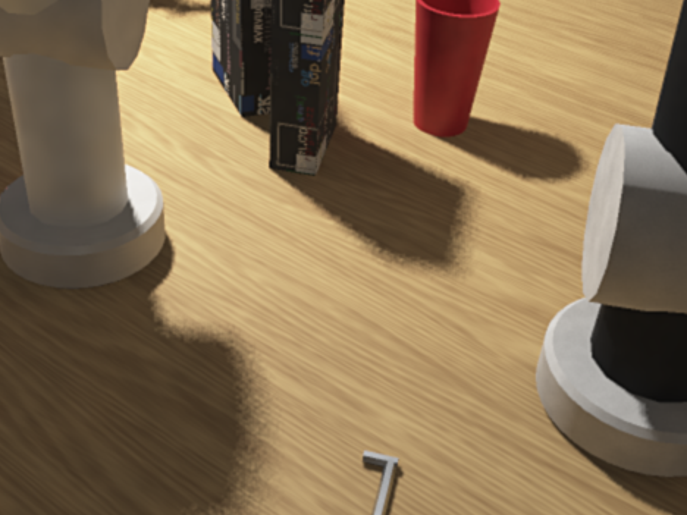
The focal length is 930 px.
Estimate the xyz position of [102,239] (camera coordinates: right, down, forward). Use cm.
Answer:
(-15.4, -1.1, 59.4)

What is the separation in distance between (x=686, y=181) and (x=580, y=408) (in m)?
0.143

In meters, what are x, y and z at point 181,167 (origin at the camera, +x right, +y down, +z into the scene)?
(-0.127, -0.070, 0.728)

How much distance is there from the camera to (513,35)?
0.960 metres

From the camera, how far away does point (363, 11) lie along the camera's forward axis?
986 mm

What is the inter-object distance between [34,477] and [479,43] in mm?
463

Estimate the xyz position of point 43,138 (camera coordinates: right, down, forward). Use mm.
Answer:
(-181, -72, 560)

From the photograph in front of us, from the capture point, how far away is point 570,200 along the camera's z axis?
28.60 inches

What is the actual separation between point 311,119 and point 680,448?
35.4 centimetres

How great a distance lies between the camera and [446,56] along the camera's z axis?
73.7 centimetres

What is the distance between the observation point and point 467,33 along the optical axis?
72.2 centimetres

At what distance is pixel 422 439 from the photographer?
20.71 inches

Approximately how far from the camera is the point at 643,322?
1.603ft

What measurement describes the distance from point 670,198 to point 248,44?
1.372 ft

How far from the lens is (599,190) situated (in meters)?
0.504

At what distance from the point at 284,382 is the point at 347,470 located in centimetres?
7.4

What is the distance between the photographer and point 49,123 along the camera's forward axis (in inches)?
21.78
